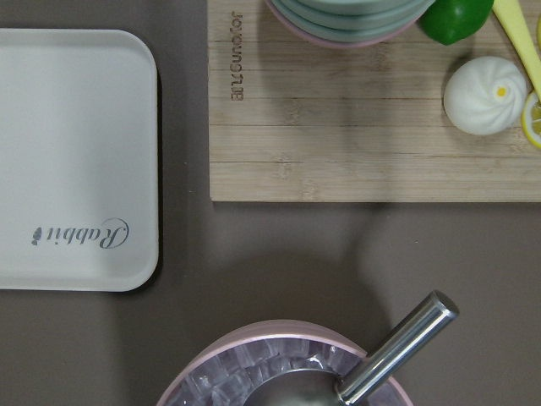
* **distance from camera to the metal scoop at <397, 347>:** 22.0 cm
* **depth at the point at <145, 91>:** 34.1 cm
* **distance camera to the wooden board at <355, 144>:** 32.8 cm
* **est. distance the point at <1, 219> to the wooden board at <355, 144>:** 32.4 cm
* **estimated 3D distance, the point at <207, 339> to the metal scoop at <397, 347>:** 20.0 cm
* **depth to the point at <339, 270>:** 35.6 cm
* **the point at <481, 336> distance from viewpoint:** 35.9 cm
